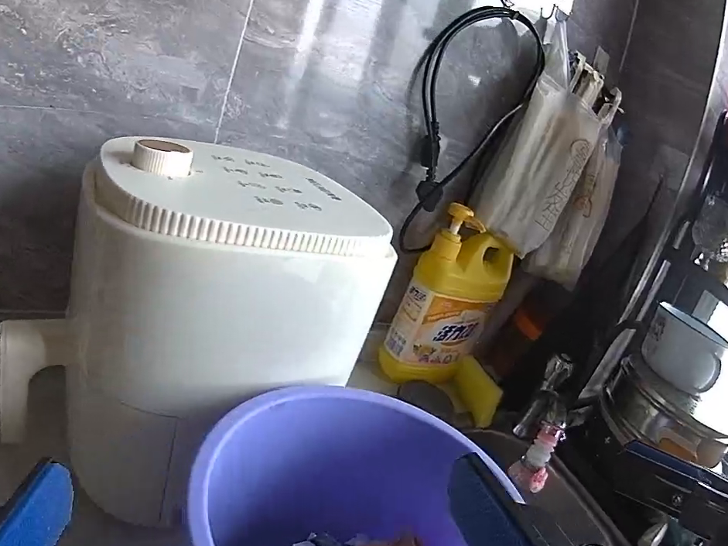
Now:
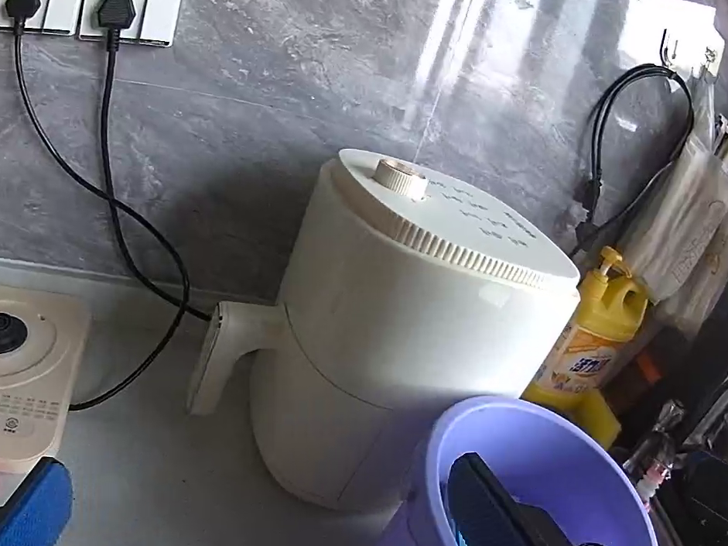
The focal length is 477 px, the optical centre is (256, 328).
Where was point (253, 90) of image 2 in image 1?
[31, 93]
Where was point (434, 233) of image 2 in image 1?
[181, 211]
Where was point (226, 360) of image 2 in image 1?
[17, 383]
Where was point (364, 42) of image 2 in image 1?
[144, 23]
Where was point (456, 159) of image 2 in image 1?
[264, 132]
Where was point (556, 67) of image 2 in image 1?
[373, 20]
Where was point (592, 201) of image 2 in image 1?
[432, 157]
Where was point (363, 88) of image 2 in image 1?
[146, 72]
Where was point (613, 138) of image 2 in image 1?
[449, 88]
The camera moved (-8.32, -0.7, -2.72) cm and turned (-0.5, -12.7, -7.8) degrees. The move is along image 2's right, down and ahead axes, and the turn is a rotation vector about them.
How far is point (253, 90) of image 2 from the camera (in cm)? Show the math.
Match in image 1: (31, 93)
Lens distortion: too large to triangulate
Estimated depth ≈ 40.2 cm
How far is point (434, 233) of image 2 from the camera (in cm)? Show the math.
Match in image 1: (181, 211)
Lens distortion: too large to triangulate
Estimated depth ≈ 25.5 cm
